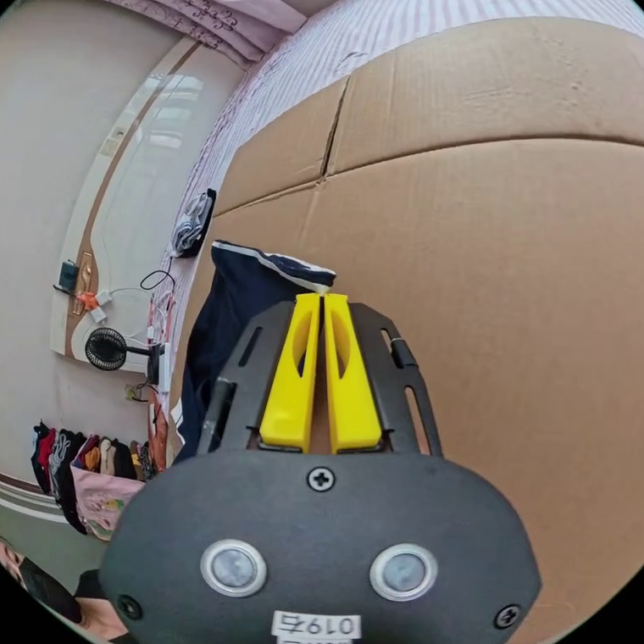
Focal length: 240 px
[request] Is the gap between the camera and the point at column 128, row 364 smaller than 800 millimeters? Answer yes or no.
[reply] No
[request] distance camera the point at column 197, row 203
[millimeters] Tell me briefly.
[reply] 896 millimeters or so.
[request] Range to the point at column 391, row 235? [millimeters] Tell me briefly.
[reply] About 297 millimeters from the camera.
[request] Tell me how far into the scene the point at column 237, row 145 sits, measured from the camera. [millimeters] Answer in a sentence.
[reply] The depth is 896 millimeters.
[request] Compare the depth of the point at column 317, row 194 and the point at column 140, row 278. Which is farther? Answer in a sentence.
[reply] The point at column 140, row 278 is further.
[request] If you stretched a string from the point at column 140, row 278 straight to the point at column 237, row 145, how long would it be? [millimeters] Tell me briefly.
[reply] Best guess: 1056 millimeters.
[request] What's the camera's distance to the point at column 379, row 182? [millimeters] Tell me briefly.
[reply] Somewhere near 318 millimeters.
